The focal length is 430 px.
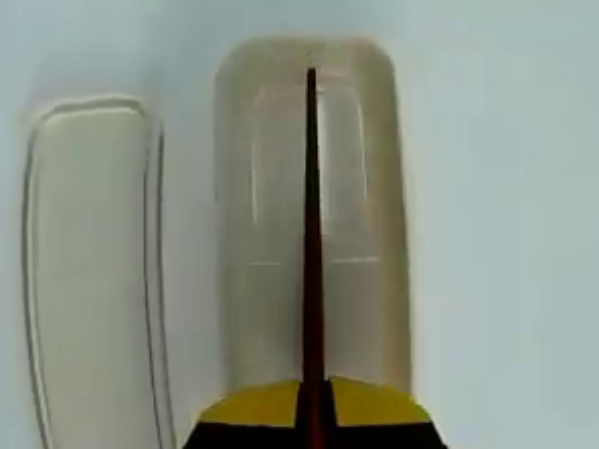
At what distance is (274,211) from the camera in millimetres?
136

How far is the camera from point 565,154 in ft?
0.450

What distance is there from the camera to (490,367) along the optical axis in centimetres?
13.2

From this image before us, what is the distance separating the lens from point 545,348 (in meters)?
0.132

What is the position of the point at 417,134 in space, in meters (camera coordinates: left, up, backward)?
(-0.040, 0.030, -0.138)

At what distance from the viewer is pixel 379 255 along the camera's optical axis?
0.134 meters

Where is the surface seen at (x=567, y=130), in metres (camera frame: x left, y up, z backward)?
(-0.103, 0.034, -0.138)

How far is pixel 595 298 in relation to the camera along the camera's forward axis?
0.436 ft

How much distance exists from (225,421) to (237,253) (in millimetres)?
58

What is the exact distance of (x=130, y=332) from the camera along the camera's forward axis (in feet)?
0.439

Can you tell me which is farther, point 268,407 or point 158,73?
point 158,73

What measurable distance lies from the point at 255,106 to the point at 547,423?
159mm

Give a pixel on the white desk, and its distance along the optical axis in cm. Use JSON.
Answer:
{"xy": [547, 23], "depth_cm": 14.1}

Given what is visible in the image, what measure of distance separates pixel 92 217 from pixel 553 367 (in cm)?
17.4

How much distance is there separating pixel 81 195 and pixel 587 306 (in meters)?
0.190

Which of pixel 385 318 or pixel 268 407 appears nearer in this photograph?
pixel 268 407

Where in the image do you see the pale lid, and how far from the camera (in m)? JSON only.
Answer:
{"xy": [92, 282], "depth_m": 0.135}

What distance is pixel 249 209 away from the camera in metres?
0.136
